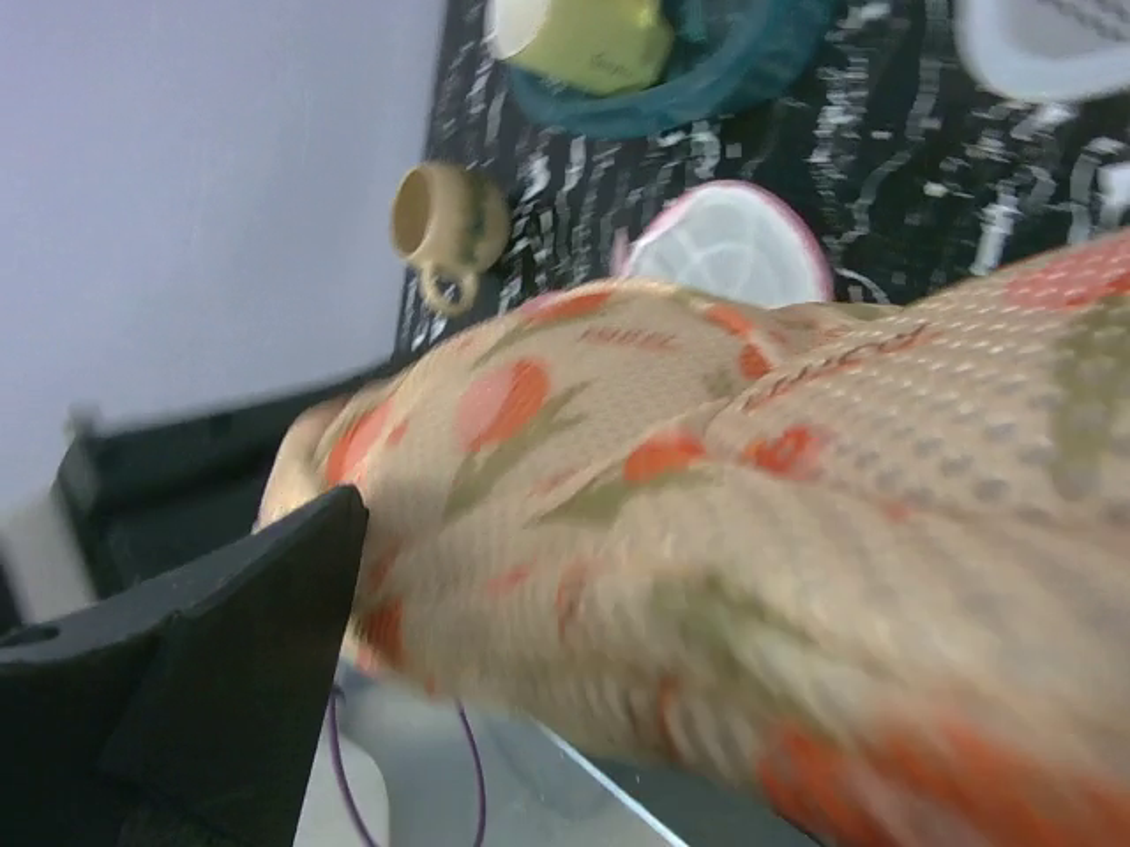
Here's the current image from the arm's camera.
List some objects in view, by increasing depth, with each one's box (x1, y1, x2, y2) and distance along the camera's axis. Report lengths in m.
1. white plastic container: [955, 0, 1130, 102], 0.326 m
2. blue plastic basket: [508, 0, 840, 139], 0.356 m
3. white plastic container: [620, 180, 833, 307], 0.439 m
4. yellow green cup: [486, 0, 673, 95], 0.460 m
5. yellow mug: [390, 162, 510, 316], 0.586 m

